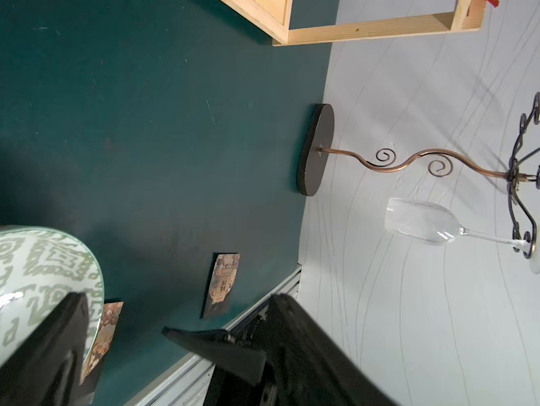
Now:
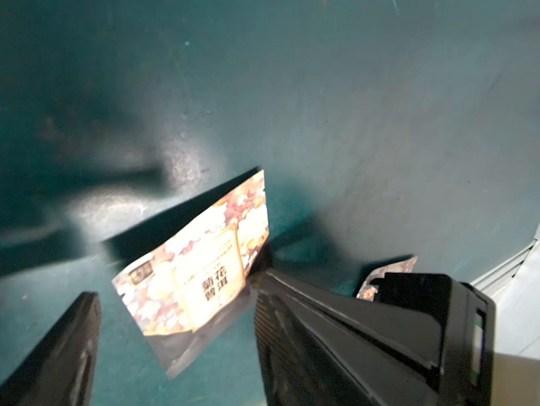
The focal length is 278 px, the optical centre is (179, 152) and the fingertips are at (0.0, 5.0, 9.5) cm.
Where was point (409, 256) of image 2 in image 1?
[236, 253]
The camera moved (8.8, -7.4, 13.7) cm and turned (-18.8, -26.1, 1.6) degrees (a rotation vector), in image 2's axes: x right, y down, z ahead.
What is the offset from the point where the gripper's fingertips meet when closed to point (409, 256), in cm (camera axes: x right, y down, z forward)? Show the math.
Same point in image 1: (236, 253)
Lens distortion: small
With the camera's turn undone = (236, 253) rotated by (18.8, 26.1, -1.6) degrees = (387, 164)
Shift in y = 164 - 256 = -92 px
Pixels from centre = 164 - 152 = 12 px
Depth = (focal length × move down - pixels from centre × move ahead) / shift = (278 × (-7.4) - 12 × 13.7) / (-92) = (-2057.2 - 164.4) / (-92) = -2221.6 / (-92) = 24.1 cm
Right of the camera ≈ 20.1 cm
Down from the camera ≈ 8.4 cm
Offset = (right, down, depth) - fingertips = (20.1, 8.4, 24.1) - (0.0, 5.0, 9.5) = (20.1, 3.4, 14.6) cm
Between the fingers? no
